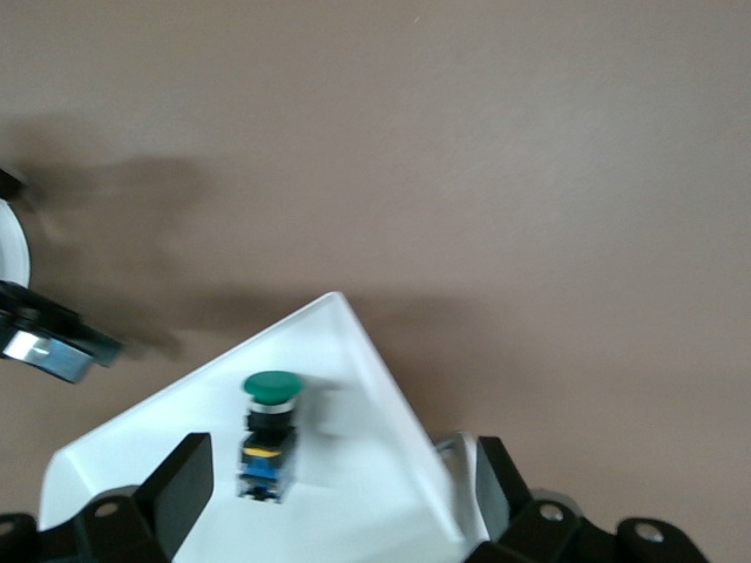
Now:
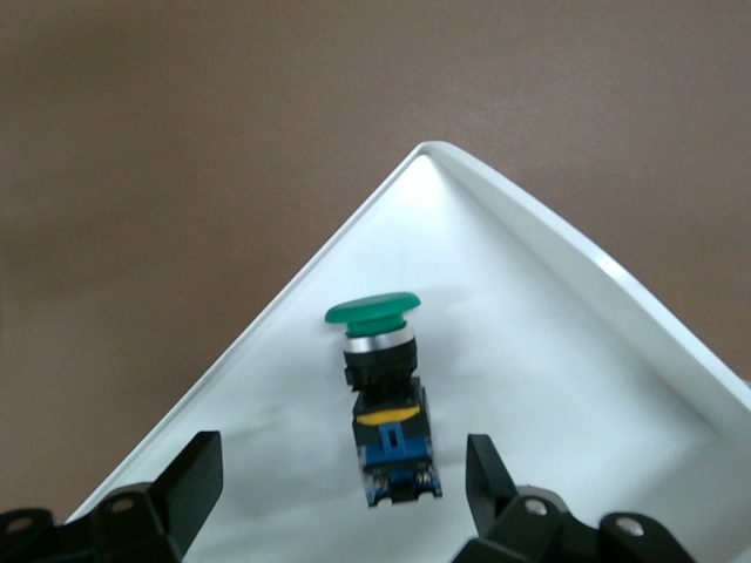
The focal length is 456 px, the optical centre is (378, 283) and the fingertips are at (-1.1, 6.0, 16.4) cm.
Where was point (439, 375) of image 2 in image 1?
[309, 429]
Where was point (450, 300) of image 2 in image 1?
[327, 387]
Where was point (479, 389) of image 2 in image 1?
[329, 444]
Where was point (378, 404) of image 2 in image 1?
[257, 444]
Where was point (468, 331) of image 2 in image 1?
[332, 409]
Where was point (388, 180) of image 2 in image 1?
[305, 308]
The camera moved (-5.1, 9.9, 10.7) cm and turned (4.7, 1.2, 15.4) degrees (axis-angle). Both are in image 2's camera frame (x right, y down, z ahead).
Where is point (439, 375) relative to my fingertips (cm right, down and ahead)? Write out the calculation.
In image 1: (309, 429)
Lens distortion: small
Corrected for the turn = (309, 429) rotated by (-4.7, -1.2, -15.4) degrees = (345, 486)
Parallax in y = 486 - 375 = 111 px
Pixels from centre = 486 - 283 = 203 px
Depth = (focal length · move down - pixels from centre · move ahead) / parallax = (456 · 9.9 - 203 · 10.7) / 111 = (4514.4 - 2172.1) / 111 = 2342.3 / 111 = 21.1 cm
Right of the camera = (x - centre x) · depth / focal length = (439 - 378) · 21.1 / 456 = 2.8 cm
Down from the camera = (y - centre y) · depth / focal length = (375 - 283) · 21.1 / 456 = 4.3 cm
From the fingertips = (right, down, depth) - fingertips = (2.8, 4.3, 21.1) - (-1.1, 6.0, 16.4) = (3.9, -1.7, 4.7) cm
If I closed now, would that point be between the fingertips? no
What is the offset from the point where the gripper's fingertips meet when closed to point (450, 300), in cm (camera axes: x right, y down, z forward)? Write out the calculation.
In image 1: (327, 387)
Lens distortion: small
Corrected for the turn = (327, 387) rotated by (-4.7, -1.2, -15.4) degrees = (351, 438)
Parallax in y = 438 - 300 = 138 px
Pixels from centre = 438 - 283 = 155 px
Depth = (focal length · move down - pixels from centre · move ahead) / parallax = (456 · 9.9 - 155 · 10.7) / 138 = (4514.4 - 1658.5) / 138 = 2855.9 / 138 = 20.7 cm
Right of the camera = (x - centre x) · depth / focal length = (450 - 378) · 20.7 / 456 = 3.3 cm
Down from the camera = (y - centre y) · depth / focal length = (300 - 283) · 20.7 / 456 = 0.8 cm
From the fingertips = (right, down, depth) - fingertips = (3.3, 0.8, 20.7) - (-1.1, 6.0, 16.4) = (4.4, -5.2, 4.3) cm
If I closed now, would that point be between the fingertips? no
